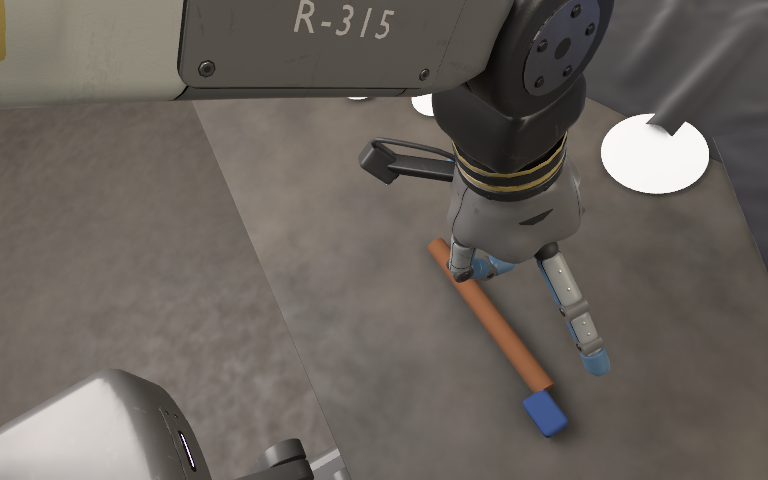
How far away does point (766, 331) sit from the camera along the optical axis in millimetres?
466

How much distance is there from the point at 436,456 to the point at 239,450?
3.328ft

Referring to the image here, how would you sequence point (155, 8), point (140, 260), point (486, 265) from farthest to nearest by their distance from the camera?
1. point (140, 260)
2. point (486, 265)
3. point (155, 8)

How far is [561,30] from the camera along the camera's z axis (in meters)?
0.20

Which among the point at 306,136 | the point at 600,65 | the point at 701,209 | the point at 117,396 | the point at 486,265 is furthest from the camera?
the point at 306,136

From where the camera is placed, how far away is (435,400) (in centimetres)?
50.4

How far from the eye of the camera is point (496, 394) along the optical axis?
0.49 m

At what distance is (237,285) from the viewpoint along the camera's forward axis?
1.58 meters

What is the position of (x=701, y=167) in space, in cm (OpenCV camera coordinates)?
(31.7, -7.2, 54.5)

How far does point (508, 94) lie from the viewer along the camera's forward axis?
204mm

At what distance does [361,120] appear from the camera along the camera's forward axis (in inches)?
27.16

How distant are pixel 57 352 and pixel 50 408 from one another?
140.2 cm

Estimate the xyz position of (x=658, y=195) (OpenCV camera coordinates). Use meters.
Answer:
(0.275, -0.045, 0.547)

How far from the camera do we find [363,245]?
0.60 meters

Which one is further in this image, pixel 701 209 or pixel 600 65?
pixel 600 65

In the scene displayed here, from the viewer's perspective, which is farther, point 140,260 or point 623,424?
point 140,260

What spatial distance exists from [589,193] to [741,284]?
15.9 centimetres

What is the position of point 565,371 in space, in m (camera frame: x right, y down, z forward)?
(0.163, 0.118, 0.489)

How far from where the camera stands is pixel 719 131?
0.56 m

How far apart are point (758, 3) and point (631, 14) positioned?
13.3cm

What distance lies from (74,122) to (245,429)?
1.47m

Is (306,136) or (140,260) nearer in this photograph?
(306,136)

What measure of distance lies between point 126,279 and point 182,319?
270 millimetres
